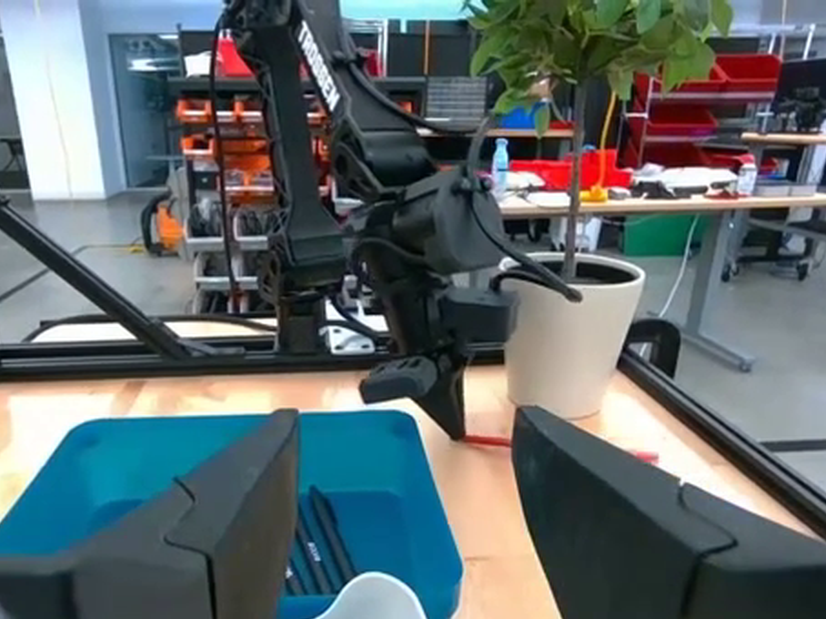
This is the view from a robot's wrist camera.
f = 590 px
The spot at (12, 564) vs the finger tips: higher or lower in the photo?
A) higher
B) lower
B
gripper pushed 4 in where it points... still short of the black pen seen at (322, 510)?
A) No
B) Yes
B
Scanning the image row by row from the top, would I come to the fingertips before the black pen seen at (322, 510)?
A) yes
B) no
A
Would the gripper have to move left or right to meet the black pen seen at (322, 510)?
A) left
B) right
A
